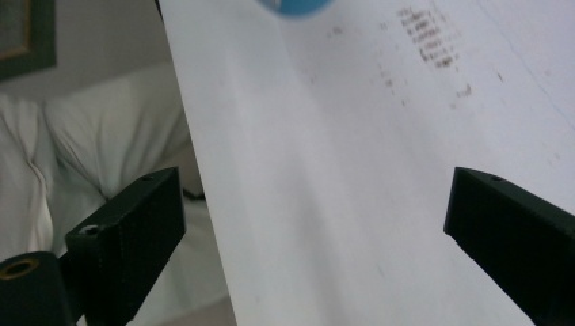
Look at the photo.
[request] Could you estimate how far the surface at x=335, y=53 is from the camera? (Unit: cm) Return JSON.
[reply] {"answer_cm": 27.6}
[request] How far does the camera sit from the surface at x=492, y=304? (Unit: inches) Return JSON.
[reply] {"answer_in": 8.0}
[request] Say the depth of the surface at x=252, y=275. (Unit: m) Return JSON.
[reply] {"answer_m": 0.225}
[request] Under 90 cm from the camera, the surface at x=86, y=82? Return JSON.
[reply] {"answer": false}
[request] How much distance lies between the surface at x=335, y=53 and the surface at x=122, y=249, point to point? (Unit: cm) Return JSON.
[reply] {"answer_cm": 25.7}
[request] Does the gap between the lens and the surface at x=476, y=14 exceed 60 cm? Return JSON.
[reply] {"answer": false}
